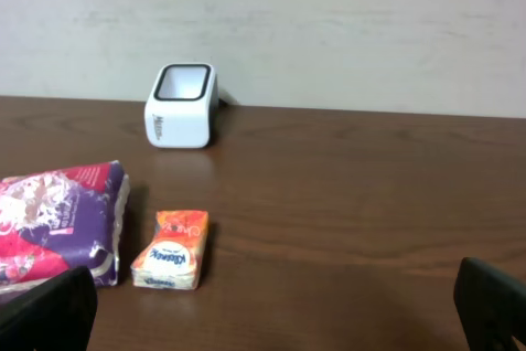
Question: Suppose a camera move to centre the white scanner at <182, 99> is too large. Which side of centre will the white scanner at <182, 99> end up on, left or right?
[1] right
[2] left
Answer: [1] right

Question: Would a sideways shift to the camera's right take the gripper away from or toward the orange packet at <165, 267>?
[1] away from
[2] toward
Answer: [1] away from

